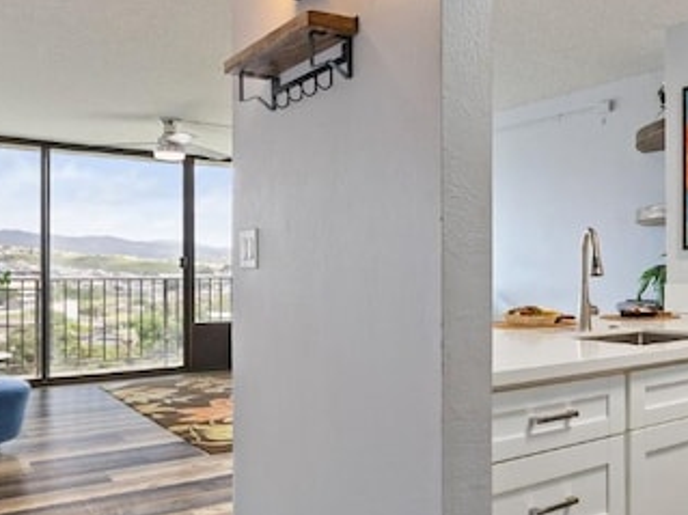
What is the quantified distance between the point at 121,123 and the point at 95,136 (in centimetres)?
71

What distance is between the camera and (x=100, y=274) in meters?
7.34

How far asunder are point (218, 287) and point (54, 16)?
4.58 meters

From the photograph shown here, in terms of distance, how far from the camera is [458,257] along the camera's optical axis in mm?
1312

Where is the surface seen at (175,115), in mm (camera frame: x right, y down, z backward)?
(-1316, -1137, -5808)

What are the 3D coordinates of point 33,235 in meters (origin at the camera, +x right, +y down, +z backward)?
(-2.84, -0.20, -6.90)

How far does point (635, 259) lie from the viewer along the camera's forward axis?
4.19m

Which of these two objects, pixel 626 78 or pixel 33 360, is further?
pixel 33 360

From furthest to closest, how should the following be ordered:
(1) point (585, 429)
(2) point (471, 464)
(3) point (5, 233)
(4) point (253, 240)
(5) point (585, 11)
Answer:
(3) point (5, 233) → (5) point (585, 11) → (4) point (253, 240) → (1) point (585, 429) → (2) point (471, 464)

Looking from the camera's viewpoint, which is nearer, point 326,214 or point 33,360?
point 326,214

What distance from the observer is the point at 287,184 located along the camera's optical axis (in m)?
1.87

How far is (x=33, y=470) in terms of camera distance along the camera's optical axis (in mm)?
3953

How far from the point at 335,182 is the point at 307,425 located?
0.61 m

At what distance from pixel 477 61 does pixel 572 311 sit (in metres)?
3.62

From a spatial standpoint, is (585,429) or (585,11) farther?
(585,11)

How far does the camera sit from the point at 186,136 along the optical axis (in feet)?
19.6

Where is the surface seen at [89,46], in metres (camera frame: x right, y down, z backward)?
(-1.35, -1.14, -3.99)

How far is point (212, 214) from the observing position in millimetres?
7759

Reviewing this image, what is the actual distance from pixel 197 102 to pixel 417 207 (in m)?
4.31

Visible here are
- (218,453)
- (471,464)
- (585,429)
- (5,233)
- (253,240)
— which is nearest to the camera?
(471,464)

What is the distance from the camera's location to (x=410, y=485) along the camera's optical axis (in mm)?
1369

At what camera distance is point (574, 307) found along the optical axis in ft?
15.5

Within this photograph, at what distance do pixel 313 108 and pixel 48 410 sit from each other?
4.64 metres
